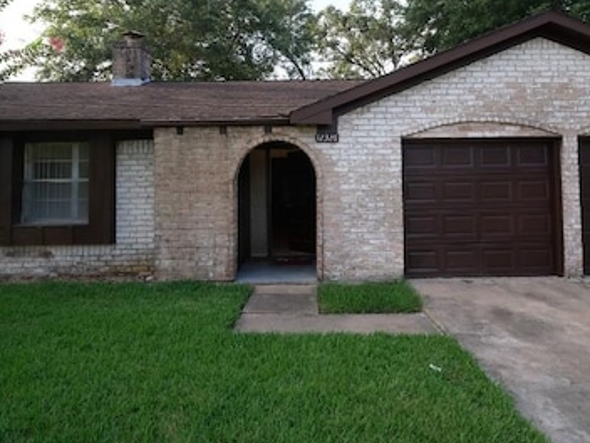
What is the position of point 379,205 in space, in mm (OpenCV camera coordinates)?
(1466, -310, 7575)

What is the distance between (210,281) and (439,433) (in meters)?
5.35

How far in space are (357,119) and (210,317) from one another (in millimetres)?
4058

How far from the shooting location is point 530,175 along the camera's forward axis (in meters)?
7.68

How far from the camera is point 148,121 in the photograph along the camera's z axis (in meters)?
7.47

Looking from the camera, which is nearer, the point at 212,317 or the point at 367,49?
the point at 212,317

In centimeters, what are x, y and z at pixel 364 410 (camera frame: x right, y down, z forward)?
(51, 134, 339)

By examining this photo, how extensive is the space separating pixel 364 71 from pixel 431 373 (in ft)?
79.1

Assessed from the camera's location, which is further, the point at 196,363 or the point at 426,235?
the point at 426,235

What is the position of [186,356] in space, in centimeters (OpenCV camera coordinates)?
(-101, 125, 448)

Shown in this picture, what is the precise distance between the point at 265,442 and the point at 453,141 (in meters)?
6.18

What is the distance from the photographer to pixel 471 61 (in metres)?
7.40

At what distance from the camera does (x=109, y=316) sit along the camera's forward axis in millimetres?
5842

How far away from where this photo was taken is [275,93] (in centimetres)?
975

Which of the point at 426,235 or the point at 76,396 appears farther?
the point at 426,235

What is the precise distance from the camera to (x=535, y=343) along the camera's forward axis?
4738 mm

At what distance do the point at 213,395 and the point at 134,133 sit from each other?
5817 mm

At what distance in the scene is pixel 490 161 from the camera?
25.3 feet

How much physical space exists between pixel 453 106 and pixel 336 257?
334 centimetres

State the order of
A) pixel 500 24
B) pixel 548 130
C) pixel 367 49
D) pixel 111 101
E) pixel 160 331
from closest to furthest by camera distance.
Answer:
pixel 160 331, pixel 548 130, pixel 111 101, pixel 500 24, pixel 367 49

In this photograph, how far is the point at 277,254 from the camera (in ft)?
35.2

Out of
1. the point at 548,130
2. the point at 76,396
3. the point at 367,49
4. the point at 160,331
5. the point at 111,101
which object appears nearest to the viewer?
the point at 76,396

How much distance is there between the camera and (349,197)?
7.59m
